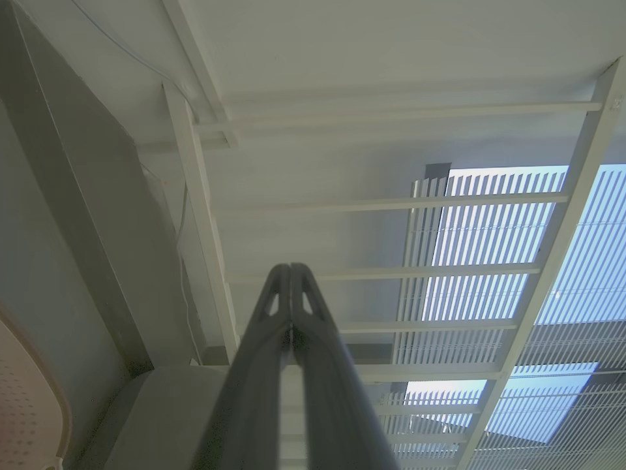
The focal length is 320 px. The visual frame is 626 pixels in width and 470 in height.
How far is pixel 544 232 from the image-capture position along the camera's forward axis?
86.4 cm

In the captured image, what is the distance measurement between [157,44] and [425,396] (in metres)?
1.275

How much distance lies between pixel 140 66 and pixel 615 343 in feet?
5.731

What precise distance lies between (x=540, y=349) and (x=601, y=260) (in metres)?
0.393

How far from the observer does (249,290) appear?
1.148m

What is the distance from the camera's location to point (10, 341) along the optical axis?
350mm

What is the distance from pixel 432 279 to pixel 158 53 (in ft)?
2.821

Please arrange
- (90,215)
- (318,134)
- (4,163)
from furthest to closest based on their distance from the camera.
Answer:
(318,134) > (90,215) > (4,163)

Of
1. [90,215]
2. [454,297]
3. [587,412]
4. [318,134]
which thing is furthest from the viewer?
[587,412]

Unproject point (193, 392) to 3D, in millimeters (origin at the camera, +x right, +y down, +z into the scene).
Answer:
(-258, 343, 684)

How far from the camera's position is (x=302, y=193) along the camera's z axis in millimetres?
1021

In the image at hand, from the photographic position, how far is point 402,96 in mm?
666

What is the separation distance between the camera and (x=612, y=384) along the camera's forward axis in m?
1.290

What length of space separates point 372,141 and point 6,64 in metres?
0.754

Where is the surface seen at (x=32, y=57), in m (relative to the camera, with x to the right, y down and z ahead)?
(-0.447, -0.283, 0.457)

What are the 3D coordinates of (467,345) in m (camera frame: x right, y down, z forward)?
(0.480, 0.345, 1.024)

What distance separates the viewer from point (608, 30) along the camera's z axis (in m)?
0.519

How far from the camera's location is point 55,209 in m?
0.579

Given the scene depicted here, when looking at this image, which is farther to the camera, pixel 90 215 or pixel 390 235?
pixel 390 235

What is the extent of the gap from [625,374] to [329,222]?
1.326 m

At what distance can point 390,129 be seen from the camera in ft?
2.619

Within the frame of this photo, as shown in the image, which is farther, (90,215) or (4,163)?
(90,215)

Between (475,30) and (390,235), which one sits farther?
(390,235)
